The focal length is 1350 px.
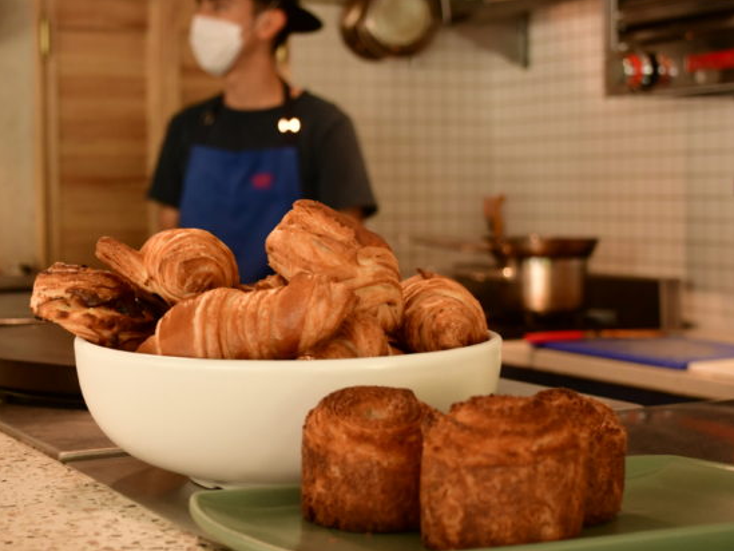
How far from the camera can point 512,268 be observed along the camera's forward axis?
340 centimetres

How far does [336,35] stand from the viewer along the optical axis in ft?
13.7

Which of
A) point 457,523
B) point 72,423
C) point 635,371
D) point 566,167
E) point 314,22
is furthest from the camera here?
point 566,167

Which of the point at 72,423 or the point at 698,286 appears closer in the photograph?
the point at 72,423

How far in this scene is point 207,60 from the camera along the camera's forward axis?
3.29 metres

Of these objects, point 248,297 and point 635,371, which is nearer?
point 248,297

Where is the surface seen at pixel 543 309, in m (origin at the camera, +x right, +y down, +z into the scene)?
(0.44, 0.08, 3.38)

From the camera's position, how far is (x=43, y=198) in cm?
442

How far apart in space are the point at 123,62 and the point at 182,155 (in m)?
1.28

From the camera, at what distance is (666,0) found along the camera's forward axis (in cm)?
318

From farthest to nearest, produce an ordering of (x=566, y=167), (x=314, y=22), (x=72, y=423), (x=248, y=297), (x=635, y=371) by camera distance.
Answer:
(x=566, y=167), (x=314, y=22), (x=635, y=371), (x=72, y=423), (x=248, y=297)

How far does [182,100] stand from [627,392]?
7.52 feet

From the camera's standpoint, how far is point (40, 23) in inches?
174

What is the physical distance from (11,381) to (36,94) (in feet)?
11.0

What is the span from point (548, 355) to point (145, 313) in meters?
2.23

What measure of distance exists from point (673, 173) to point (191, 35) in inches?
54.1

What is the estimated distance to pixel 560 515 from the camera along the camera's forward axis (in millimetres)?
662

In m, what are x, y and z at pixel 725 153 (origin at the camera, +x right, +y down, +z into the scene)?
(0.93, -0.32, 3.56)

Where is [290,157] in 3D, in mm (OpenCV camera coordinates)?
(-185, -287, 3270)

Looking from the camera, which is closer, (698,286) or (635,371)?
(635,371)

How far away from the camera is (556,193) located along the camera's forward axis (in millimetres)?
4213

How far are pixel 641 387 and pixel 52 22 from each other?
250 centimetres

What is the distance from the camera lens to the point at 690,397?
8.97 feet
